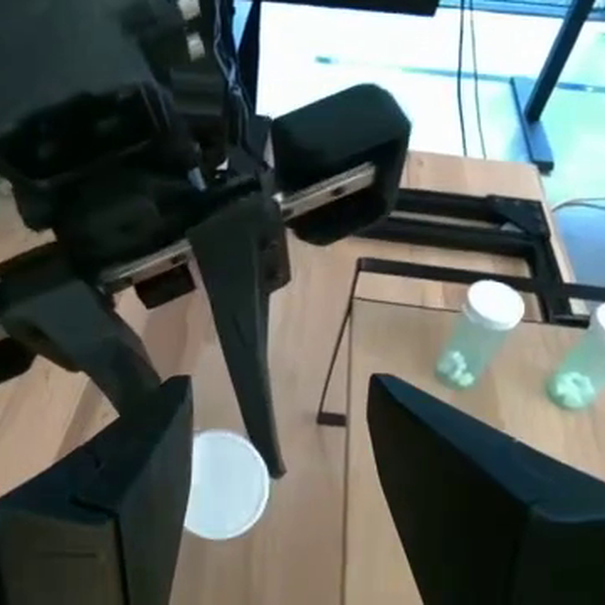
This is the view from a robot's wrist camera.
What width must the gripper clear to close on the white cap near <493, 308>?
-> 1.0 in
